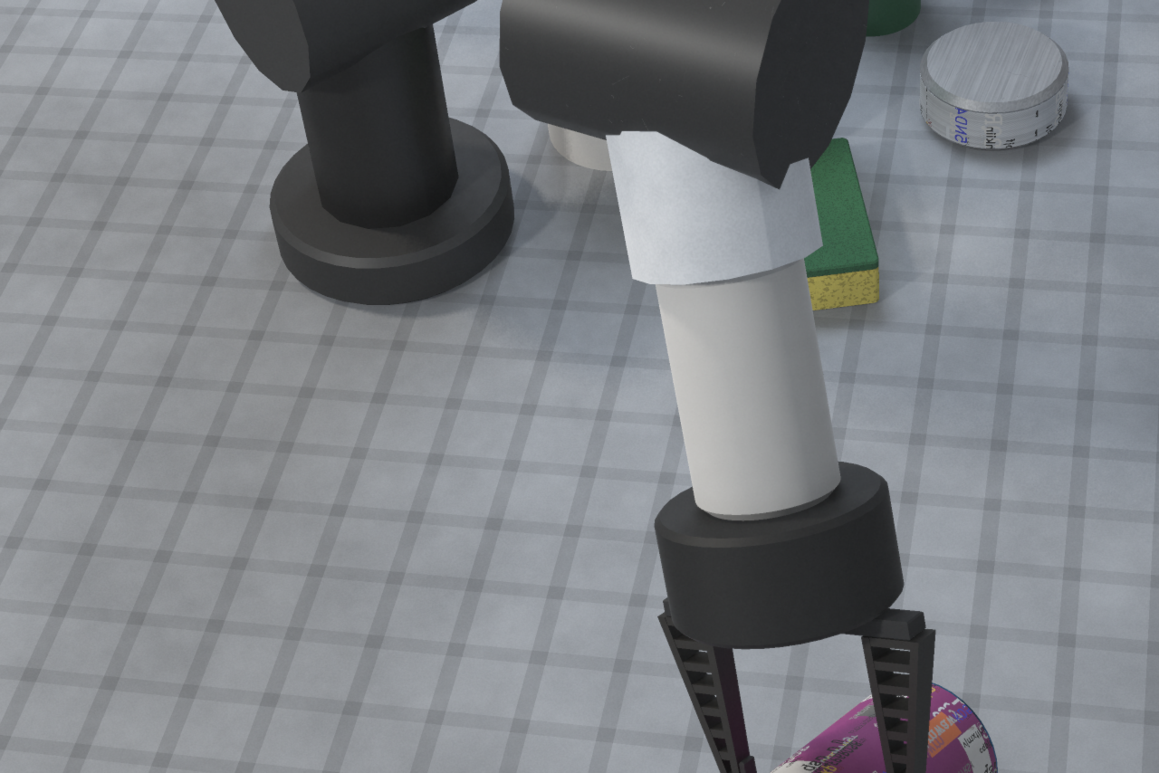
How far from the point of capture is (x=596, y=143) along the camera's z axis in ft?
4.58

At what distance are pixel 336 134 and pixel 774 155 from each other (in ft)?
2.11

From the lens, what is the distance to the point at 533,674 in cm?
114.4

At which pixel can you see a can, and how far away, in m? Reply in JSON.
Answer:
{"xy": [993, 86], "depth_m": 1.373}

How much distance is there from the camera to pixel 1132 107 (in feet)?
4.60

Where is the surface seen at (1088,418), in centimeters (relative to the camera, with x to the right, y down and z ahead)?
(26.0, 1.6, 122.8)

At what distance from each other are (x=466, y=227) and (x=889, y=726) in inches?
25.22

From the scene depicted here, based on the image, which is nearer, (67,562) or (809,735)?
(809,735)

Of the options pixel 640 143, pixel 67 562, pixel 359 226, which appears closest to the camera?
pixel 640 143

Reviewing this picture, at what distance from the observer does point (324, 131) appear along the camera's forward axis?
1.30 meters

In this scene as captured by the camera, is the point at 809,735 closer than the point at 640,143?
No

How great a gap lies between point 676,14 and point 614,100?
0.03 m

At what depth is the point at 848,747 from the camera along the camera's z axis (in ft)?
2.52

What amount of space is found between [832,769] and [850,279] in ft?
1.85

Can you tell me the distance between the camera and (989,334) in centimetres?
127.9

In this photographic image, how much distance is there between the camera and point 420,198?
4.360 ft

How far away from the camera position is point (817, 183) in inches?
52.47

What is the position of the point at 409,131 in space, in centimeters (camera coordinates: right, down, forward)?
(-9.1, -13.7, 129.6)
